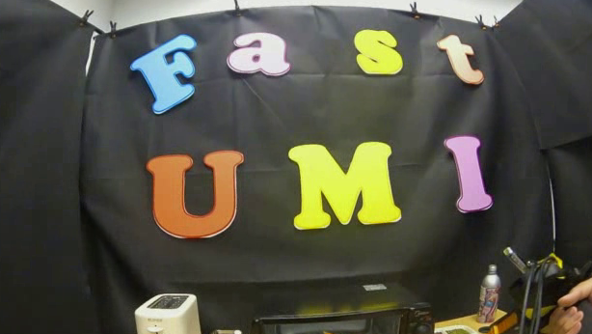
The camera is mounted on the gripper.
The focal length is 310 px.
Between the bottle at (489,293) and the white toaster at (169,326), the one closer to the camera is the white toaster.
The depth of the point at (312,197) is 92.5 cm.
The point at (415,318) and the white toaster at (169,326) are 48.5 cm apart.
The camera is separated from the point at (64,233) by 69.6 cm.
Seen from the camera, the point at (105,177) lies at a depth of 85.3 cm.
